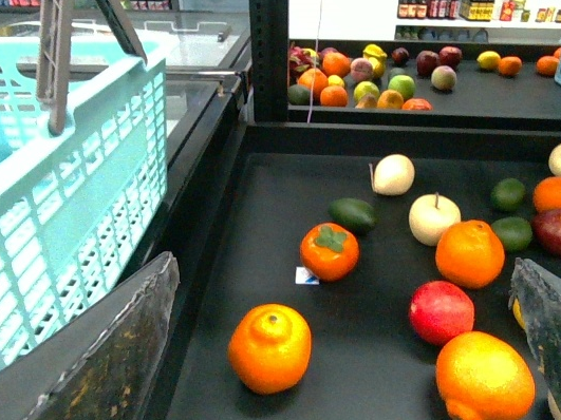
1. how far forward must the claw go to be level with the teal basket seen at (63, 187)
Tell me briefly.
Roughly 15.2cm ahead of the tips.
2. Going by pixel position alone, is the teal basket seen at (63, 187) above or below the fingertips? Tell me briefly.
In the photo, the teal basket seen at (63, 187) is above the fingertips.
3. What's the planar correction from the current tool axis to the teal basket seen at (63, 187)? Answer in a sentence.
Move the gripper 16.3cm to the left and 6.7cm down.
